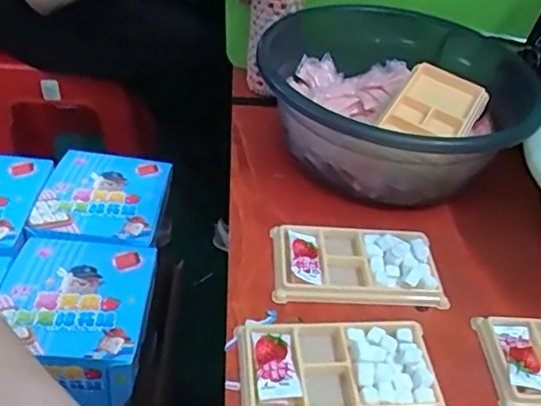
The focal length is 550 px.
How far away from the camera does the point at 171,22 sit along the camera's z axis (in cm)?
95.3

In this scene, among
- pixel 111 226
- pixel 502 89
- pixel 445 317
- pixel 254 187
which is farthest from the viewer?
pixel 111 226

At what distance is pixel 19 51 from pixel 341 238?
3.069 ft

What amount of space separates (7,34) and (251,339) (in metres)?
0.998

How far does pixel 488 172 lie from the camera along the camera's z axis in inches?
18.79

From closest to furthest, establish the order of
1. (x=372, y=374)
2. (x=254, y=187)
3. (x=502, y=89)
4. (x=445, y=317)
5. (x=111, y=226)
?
1. (x=372, y=374)
2. (x=445, y=317)
3. (x=254, y=187)
4. (x=502, y=89)
5. (x=111, y=226)

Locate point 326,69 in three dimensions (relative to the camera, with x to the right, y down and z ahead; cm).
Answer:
(6.2, -14.6, 61.1)

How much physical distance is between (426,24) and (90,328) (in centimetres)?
46.4

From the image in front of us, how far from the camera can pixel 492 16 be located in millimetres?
527

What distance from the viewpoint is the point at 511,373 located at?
0.369 meters

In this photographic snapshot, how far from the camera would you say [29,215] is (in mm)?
657

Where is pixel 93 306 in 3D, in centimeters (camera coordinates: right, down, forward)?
(-18.1, 10.6, 56.3)

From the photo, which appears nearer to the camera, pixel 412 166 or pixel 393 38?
pixel 412 166

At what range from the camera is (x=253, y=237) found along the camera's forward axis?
0.473m

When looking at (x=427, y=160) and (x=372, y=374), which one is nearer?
(x=372, y=374)

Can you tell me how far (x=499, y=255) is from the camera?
49.3cm

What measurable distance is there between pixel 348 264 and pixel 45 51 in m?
0.926

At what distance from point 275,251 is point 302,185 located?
88 millimetres

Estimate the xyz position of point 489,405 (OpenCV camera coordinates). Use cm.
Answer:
(15.1, 13.9, 36.7)

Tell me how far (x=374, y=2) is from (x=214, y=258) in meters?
0.863

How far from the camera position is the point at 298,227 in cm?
46.1

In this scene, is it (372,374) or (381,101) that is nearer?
(372,374)

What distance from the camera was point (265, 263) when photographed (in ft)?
1.477
